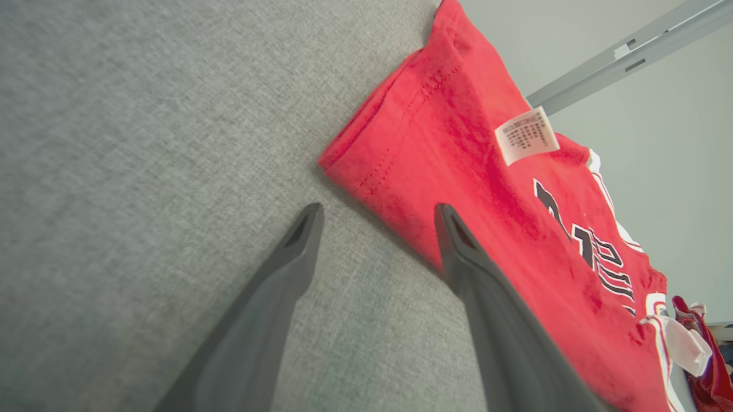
Report the depth value at pixel [381, 289].
a: 0.165 m
b: 0.255 m
c: 0.107 m
d: 0.394 m

c

Report the depth value at pixel [650, 85].
a: 1.166 m
b: 0.530 m
c: 0.110 m
d: 0.241 m

b

Report the depth value at pixel [152, 367].
a: 0.125 m
b: 0.066 m
c: 0.237 m

b

Report the depth value at pixel [256, 274].
a: 0.073 m
b: 0.145 m
c: 0.289 m

a

Report the depth value at pixel [62, 173].
a: 0.008 m
b: 0.032 m
c: 0.066 m
d: 0.016 m

c

Report the depth value at pixel [455, 78].
a: 0.281 m
b: 0.072 m
c: 0.142 m
d: 0.036 m

c

